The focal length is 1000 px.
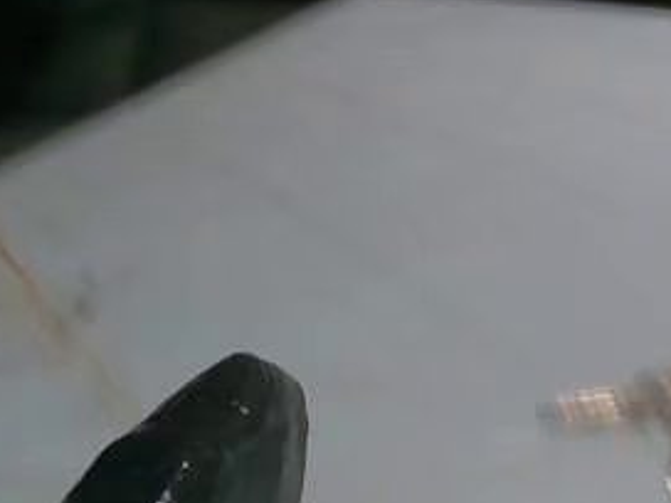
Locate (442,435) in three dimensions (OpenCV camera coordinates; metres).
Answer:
(0.027, 0.046, 0.251)

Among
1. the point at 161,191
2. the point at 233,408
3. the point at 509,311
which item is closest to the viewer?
the point at 233,408

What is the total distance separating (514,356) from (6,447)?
13.6 cm

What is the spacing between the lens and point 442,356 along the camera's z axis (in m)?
0.29

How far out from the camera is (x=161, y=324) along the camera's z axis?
0.32 metres

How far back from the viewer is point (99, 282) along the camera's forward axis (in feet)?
1.14

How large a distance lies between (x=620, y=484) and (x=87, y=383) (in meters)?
0.14

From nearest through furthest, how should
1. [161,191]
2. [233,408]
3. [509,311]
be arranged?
[233,408] → [509,311] → [161,191]

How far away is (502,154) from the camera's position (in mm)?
484

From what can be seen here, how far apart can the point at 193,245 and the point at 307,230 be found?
0.04 meters

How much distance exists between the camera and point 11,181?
0.44 m

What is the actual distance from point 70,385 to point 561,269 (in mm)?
168

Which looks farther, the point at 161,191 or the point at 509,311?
the point at 161,191

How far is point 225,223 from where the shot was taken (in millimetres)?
400

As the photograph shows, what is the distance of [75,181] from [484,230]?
173 millimetres

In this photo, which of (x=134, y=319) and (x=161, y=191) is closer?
(x=134, y=319)

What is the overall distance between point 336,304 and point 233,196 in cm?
11.6

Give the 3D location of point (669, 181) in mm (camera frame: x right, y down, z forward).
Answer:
(151, -33, 448)

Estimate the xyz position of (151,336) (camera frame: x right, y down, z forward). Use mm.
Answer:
(-53, 26, 310)

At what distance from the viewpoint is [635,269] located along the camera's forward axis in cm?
35.1

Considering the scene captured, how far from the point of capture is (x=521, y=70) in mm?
704

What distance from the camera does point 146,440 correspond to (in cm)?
8.0
